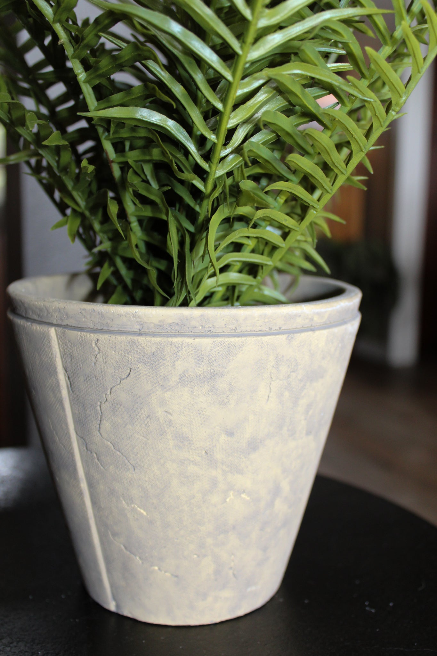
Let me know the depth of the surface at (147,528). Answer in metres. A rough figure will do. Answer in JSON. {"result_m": 0.38}
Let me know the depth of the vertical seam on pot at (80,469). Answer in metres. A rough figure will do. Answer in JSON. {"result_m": 0.38}
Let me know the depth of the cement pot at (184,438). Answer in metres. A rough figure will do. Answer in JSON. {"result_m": 0.36}
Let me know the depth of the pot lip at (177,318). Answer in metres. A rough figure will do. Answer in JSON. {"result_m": 0.34}
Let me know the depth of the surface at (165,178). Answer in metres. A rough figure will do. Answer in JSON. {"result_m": 0.39}
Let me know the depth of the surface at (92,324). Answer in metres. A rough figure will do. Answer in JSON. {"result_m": 0.35}
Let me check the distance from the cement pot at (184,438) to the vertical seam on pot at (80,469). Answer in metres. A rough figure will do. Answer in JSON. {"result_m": 0.06}
